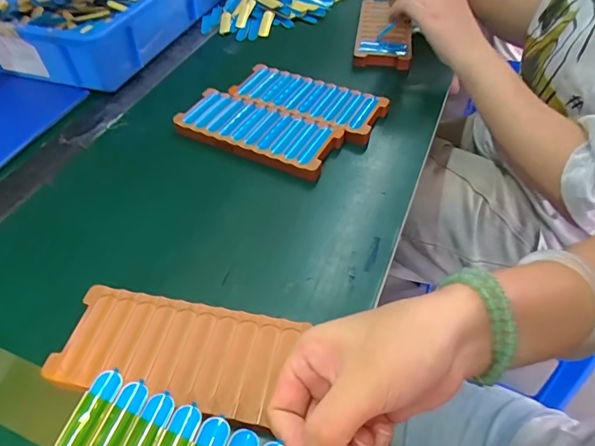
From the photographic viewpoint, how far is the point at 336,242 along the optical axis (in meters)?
0.384

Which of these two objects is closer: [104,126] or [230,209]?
[230,209]

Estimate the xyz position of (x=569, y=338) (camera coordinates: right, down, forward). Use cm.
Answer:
(16.4, 6.9, 26.7)

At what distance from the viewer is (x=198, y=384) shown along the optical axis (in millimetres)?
286

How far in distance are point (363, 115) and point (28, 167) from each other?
36.0 cm

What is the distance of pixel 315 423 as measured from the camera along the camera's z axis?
0.638 ft

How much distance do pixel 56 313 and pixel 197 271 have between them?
0.116 metres

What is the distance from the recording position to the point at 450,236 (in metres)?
0.623

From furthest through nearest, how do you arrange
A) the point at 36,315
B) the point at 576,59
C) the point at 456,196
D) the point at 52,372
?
1. the point at 456,196
2. the point at 576,59
3. the point at 36,315
4. the point at 52,372

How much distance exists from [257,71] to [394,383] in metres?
0.437

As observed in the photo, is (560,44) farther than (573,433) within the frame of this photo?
Yes

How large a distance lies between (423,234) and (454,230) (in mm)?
45

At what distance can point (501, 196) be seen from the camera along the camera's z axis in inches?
24.08

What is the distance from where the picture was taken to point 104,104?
53.0 cm

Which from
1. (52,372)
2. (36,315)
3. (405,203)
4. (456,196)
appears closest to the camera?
(52,372)

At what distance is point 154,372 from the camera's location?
29.2 cm

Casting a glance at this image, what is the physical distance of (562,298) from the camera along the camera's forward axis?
0.885 feet

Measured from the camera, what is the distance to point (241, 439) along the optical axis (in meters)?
0.213

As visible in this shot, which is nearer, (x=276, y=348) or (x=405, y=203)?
(x=276, y=348)

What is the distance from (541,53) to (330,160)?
13.02 inches

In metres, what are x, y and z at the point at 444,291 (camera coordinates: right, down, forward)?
(0.082, 0.038, 0.246)

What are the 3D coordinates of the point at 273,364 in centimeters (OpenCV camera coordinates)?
(-1.6, 9.5, 29.4)
